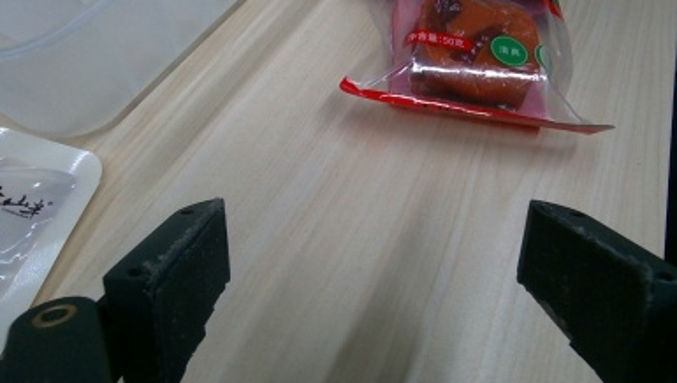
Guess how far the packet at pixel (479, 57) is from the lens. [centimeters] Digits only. 16.2
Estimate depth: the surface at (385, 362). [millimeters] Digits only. 125
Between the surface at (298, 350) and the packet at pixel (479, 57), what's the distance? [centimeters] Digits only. 13.7
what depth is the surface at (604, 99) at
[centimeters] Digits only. 19.1
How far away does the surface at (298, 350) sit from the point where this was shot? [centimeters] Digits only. 12.4
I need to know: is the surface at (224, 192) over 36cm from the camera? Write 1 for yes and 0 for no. 0
